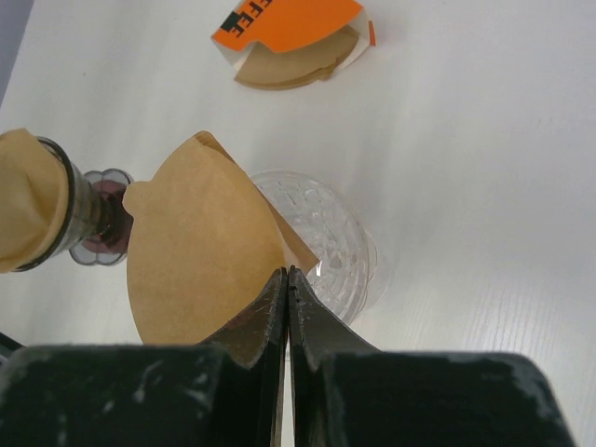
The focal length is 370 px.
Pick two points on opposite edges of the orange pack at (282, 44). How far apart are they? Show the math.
True size ≈ 18.0 cm
Edge pixels: (217, 44), (373, 44)
Apparent size = 373 - 217 = 156 px
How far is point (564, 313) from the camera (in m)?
0.324
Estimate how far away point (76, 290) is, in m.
0.520
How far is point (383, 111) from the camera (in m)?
0.404
